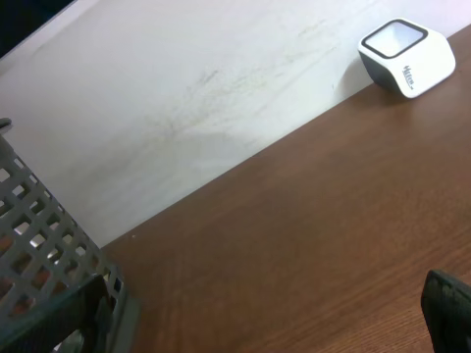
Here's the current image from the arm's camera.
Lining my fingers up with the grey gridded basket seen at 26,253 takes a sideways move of 26.2 cm left.
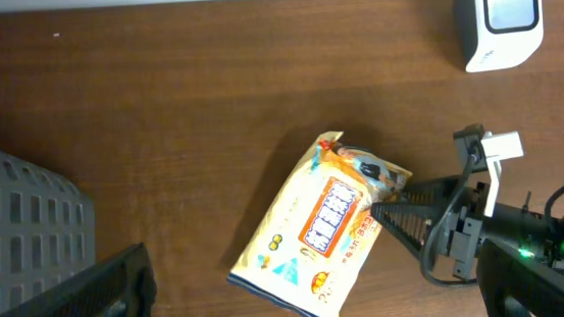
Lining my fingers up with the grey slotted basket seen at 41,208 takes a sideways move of 25.6 cm left.
